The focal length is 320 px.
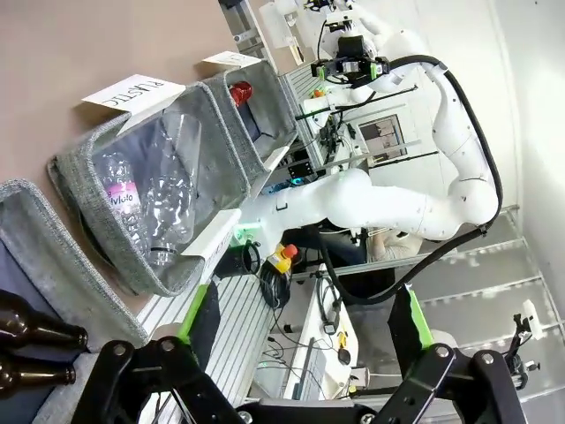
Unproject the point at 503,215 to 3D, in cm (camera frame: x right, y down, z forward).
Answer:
(269.3, -0.9, 325.8)

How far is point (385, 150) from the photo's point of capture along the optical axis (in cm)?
260.1

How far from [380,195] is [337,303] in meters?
0.65

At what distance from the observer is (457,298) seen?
8.728 feet

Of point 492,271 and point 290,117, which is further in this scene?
point 492,271

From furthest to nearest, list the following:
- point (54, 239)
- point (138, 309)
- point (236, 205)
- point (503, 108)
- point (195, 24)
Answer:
point (503, 108) → point (195, 24) → point (236, 205) → point (138, 309) → point (54, 239)

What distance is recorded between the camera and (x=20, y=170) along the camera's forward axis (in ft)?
0.93

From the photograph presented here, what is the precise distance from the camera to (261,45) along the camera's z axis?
1543mm

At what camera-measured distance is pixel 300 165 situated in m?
2.05

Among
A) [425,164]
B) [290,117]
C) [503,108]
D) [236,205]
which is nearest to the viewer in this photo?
[236,205]

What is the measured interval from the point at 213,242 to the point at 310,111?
1542 millimetres

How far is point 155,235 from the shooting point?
1.310 feet

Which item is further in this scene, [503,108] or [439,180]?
[439,180]

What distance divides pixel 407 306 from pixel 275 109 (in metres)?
0.79

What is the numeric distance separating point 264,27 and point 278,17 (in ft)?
0.94

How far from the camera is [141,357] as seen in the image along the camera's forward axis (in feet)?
0.30

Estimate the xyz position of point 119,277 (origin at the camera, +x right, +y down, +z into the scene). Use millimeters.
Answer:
(-226, 85, 400)

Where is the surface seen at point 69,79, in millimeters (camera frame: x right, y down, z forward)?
(-301, -194, 352)

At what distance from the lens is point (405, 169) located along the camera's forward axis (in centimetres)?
337.9

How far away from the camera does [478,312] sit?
8.029ft

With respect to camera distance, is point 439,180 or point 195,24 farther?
point 439,180

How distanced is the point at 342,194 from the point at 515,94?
3.05 meters

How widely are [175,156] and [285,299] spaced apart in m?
0.72
